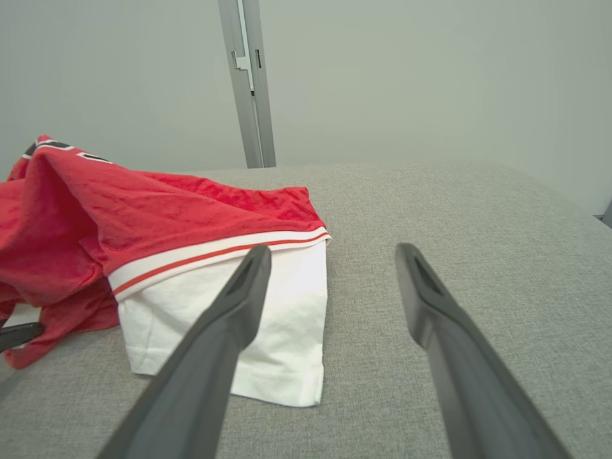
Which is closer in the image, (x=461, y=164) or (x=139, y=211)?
(x=139, y=211)

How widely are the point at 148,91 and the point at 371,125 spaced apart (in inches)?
18.75

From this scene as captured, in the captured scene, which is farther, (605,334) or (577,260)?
(577,260)

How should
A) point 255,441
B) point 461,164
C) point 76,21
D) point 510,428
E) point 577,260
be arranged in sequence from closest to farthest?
point 510,428 → point 255,441 → point 577,260 → point 461,164 → point 76,21

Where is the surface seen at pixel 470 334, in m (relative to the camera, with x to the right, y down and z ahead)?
(0.038, 0.024, 0.071)

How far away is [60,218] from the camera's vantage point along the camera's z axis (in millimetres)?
197

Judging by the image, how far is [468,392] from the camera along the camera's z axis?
0.06 m

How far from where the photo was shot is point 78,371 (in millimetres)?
206

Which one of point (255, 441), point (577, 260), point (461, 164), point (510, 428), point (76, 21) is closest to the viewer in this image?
point (510, 428)

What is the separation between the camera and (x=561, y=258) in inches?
10.81

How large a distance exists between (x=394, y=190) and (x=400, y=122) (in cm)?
38.7

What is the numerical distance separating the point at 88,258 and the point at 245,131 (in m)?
0.54

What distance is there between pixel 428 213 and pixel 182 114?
57.3 centimetres

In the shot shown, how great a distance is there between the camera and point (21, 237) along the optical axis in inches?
7.17

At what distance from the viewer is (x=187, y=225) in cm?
20.7

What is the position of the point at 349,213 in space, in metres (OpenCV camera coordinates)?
(0.048, -0.018, 0.341)

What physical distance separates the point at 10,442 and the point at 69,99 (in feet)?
2.28

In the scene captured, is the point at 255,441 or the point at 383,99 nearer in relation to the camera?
the point at 255,441

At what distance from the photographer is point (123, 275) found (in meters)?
0.20

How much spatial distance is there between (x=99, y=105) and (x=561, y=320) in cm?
82.9

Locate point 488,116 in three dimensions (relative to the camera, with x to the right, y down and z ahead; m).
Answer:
(0.416, -0.258, 0.692)

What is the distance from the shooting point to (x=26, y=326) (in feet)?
0.66

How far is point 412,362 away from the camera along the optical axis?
200 millimetres
